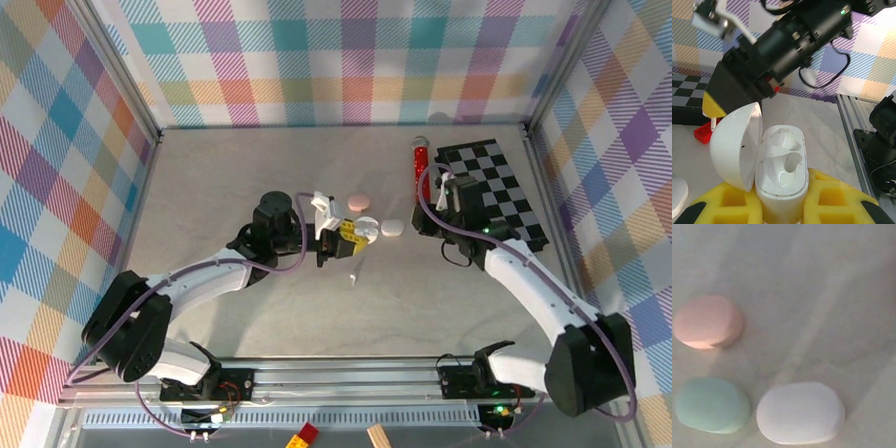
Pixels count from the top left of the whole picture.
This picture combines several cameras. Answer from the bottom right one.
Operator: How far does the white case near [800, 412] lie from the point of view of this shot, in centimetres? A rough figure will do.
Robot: 23 cm
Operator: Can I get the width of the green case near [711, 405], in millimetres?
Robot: 40 mm
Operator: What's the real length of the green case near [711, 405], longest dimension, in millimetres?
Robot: 62 mm
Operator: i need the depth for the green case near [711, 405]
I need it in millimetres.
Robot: 265 mm
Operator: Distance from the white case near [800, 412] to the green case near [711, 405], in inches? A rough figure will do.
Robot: 3 in
